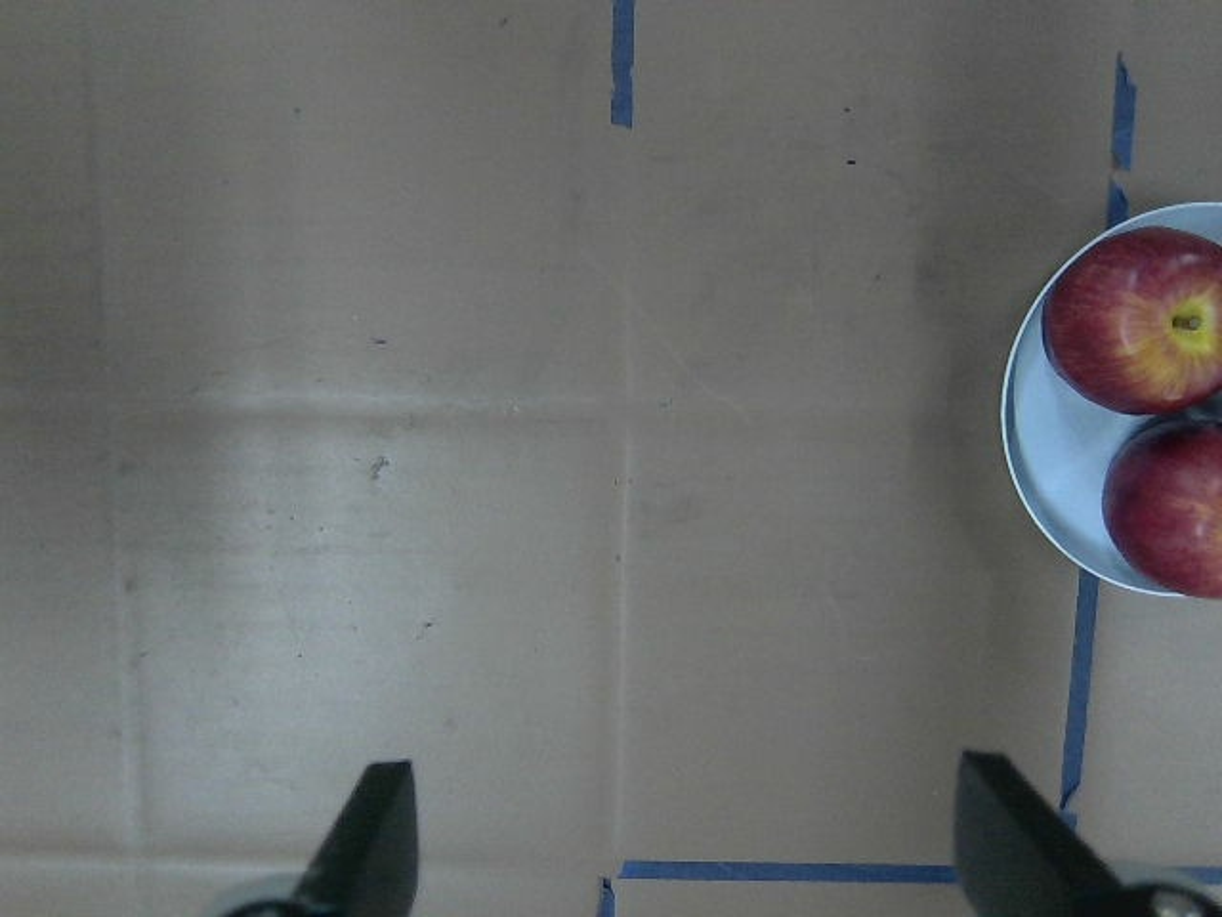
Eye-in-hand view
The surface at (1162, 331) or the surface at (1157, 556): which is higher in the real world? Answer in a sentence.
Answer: Of the surface at (1162, 331) and the surface at (1157, 556), the surface at (1162, 331) is higher.
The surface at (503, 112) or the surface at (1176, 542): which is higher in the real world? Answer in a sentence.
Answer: Of the surface at (503, 112) and the surface at (1176, 542), the surface at (1176, 542) is higher.
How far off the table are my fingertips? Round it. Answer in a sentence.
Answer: The fingertips are 27cm off the table.
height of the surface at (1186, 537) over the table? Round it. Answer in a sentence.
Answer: The surface at (1186, 537) is 6cm above the table.
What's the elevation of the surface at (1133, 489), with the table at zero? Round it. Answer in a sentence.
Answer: Relative to the table, the height of the surface at (1133, 489) is 4cm.
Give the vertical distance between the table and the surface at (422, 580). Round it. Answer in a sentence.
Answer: The surface at (422, 580) is 0cm above the table.
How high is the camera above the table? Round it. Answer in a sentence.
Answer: The camera is 43cm above the table.
